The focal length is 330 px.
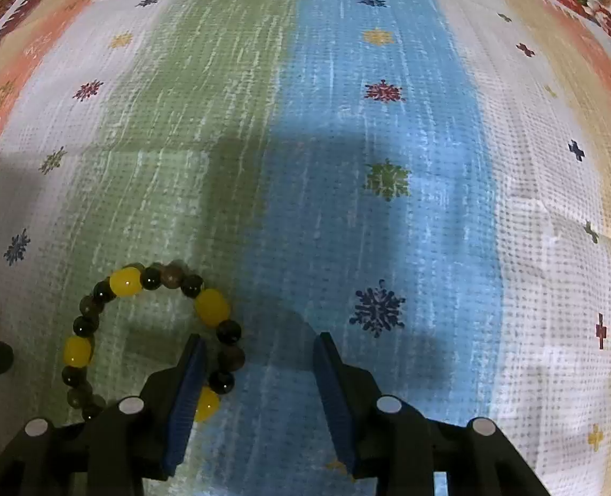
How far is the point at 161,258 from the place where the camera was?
0.431 ft

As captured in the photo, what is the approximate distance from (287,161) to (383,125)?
0.055m

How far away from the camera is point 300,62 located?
0.574ft

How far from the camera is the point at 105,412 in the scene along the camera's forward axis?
0.064 metres

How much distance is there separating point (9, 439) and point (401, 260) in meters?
0.215

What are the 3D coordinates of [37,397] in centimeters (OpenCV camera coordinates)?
(-12.5, 7.1, 10.4)

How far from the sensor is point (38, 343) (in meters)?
0.113

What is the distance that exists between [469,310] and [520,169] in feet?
0.298

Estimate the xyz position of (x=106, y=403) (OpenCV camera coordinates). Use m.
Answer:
(-0.082, 0.066, 0.108)

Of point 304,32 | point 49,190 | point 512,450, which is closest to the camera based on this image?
point 512,450

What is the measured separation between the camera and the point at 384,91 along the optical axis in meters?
0.167

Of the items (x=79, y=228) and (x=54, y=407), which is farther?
(x=79, y=228)

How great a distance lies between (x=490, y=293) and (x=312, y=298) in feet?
0.266

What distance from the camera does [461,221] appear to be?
0.140 metres

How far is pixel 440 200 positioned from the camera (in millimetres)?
144

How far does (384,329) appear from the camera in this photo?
0.124 metres

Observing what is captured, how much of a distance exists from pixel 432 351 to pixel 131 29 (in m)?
0.300

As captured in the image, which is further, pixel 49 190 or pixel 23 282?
pixel 49 190

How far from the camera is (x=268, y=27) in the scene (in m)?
0.189

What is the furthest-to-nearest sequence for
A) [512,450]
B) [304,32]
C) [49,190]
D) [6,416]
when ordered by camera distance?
[304,32], [49,190], [6,416], [512,450]

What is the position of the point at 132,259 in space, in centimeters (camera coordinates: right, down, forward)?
(-7.6, 0.4, 13.0)

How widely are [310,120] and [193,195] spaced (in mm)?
70
